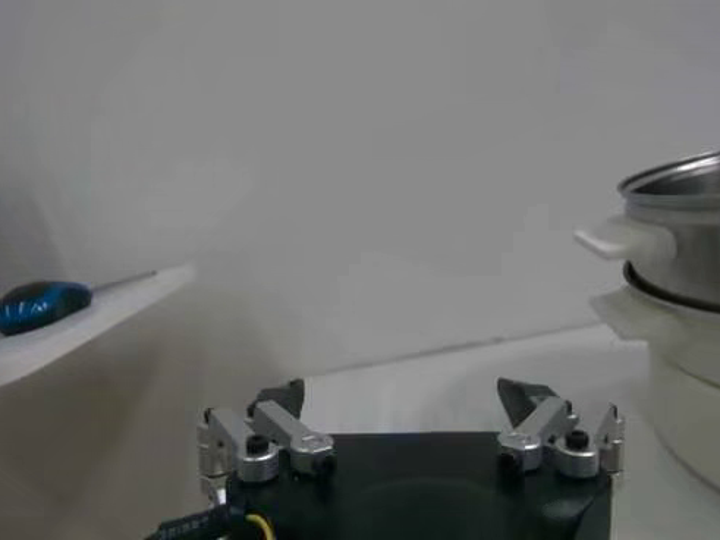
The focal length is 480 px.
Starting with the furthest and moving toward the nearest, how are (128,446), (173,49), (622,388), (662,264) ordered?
1. (128,446)
2. (173,49)
3. (622,388)
4. (662,264)

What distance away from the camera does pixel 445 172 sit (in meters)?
0.635

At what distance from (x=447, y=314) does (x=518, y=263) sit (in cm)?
12.0

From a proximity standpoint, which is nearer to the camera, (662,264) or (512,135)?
(662,264)

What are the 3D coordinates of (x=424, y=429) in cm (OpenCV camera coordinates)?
(6.9, 16.9, 50.7)

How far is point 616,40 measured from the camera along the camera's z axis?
576mm

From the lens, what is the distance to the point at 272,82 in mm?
636

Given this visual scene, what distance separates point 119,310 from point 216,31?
15.32 inches

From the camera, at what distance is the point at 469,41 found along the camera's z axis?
597 mm

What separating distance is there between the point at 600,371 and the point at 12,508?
3.187 ft

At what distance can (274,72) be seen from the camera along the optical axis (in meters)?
0.633

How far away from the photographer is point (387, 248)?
666mm

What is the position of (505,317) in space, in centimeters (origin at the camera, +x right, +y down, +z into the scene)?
(20.4, 6.7, 66.8)

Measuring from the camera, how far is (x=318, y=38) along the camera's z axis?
61.8 centimetres

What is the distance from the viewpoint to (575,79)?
23.27 inches

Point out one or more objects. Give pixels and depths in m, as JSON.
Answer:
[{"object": "mouse", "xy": [38, 304], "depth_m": 0.434}]

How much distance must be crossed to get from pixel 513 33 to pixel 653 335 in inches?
16.86

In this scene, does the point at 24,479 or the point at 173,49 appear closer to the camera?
the point at 173,49
